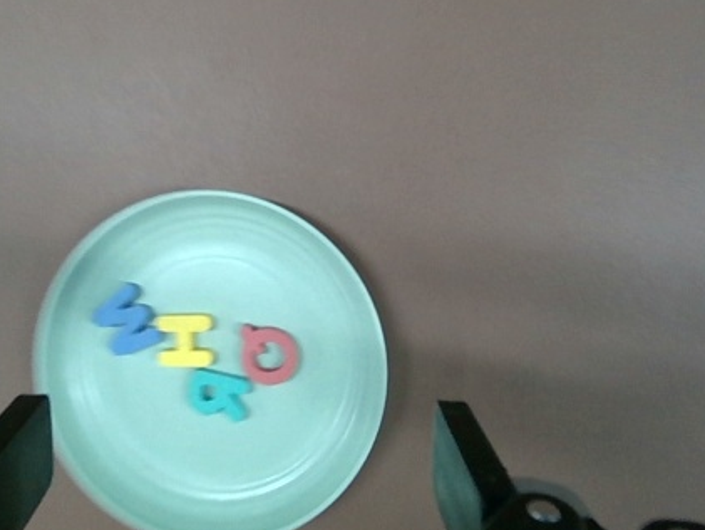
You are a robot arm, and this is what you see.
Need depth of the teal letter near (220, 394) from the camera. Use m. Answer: 0.377 m
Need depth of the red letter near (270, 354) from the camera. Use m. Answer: 0.379 m
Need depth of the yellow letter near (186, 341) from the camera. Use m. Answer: 0.378 m
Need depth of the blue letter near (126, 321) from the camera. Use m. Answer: 0.382 m
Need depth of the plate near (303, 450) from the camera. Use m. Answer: 0.373 m
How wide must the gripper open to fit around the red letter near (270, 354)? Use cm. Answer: 3.3 cm
